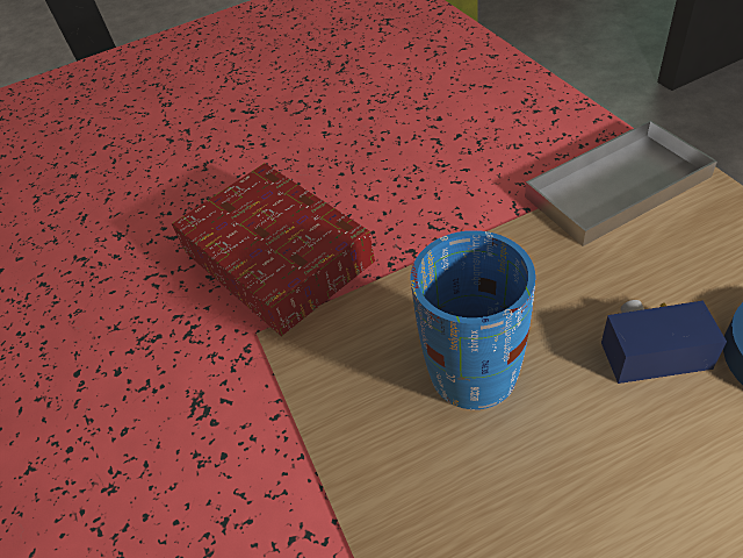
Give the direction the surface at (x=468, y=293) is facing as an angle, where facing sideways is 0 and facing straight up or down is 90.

3 deg

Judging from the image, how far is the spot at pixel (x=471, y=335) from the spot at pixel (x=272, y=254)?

22cm

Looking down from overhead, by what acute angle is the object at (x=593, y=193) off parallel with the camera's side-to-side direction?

29 deg

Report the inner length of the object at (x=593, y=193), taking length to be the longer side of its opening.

15cm

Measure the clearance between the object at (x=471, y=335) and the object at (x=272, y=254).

11cm

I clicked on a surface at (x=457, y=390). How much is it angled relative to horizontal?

85 deg

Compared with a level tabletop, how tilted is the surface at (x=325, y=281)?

90 deg

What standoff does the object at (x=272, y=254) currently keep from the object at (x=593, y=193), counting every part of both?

16cm

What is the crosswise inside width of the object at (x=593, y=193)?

8cm

